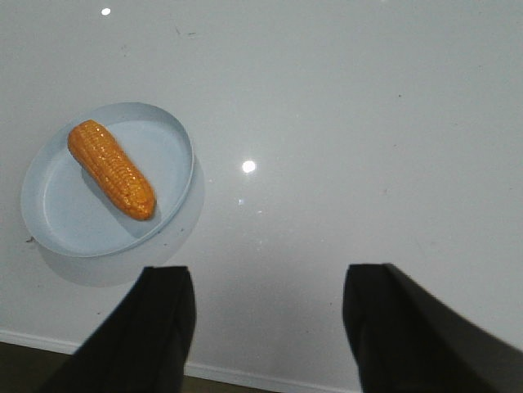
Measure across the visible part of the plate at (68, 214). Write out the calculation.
Real span: about 18.2 cm
Edges: (26, 224), (189, 138)
Span in the image = sqrt((189 - 26)^2 + (224 - 138)^2) = 184 px
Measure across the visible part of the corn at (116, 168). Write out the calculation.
Real span: about 3.8 cm
Edges: (98, 184), (128, 158)
Span in the image = sqrt((128 - 98)^2 + (184 - 158)^2) = 40 px
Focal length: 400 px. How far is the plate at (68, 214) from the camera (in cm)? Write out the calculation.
Depth = focal length * real span / span in the image = 400 * 18.2 / 184 = 39.6 cm
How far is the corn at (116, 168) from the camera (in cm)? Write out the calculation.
Depth = focal length * real span / span in the image = 400 * 3.8 / 40 = 38.0 cm
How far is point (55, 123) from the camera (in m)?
0.49
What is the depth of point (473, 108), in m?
0.41
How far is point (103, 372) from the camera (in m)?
0.07
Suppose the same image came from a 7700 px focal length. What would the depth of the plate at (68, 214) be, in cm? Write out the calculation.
Depth = focal length * real span / span in the image = 7700 * 18.2 / 184 = 761.6 cm
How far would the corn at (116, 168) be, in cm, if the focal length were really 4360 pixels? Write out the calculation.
Depth = focal length * real span / span in the image = 4360 * 3.8 / 40 = 414.2 cm
